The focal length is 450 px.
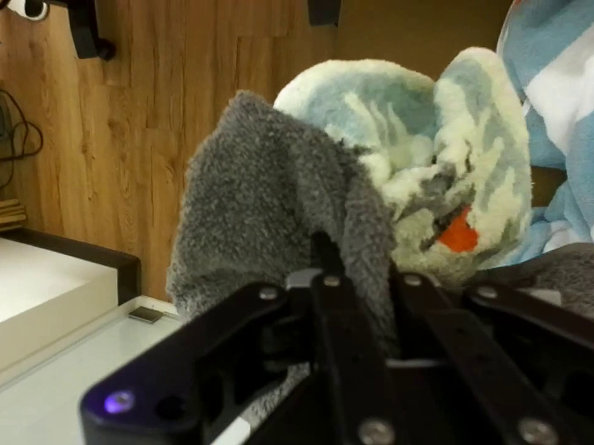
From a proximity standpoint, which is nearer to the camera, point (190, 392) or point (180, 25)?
point (190, 392)

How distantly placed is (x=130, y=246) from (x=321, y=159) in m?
1.566

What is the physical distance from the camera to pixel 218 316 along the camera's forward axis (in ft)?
0.363

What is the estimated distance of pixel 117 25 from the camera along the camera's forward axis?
4.569ft

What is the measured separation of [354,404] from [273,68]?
4.089ft

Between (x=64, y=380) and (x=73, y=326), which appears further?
(x=73, y=326)

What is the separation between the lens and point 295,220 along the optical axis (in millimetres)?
158

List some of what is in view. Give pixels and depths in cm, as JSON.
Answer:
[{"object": "gray plush cloth", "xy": [258, 197], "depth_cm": 15.5}]

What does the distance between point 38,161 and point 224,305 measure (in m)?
1.838

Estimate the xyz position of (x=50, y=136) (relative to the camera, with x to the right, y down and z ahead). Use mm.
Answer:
(-903, -317, 1608)

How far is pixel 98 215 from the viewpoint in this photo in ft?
5.302

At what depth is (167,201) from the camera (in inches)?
58.51

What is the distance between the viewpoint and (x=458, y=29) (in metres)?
0.621

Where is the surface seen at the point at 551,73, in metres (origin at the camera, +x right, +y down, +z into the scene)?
(0.283, -0.166, 0.527)

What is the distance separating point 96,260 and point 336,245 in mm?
1587

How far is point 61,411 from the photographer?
1.071m

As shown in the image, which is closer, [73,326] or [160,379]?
[160,379]

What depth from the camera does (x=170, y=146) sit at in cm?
142.8
